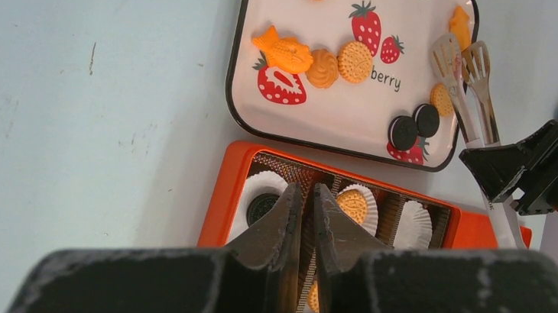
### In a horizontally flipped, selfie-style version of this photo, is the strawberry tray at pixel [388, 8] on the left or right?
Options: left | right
left

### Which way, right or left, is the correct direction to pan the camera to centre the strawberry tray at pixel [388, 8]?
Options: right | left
right

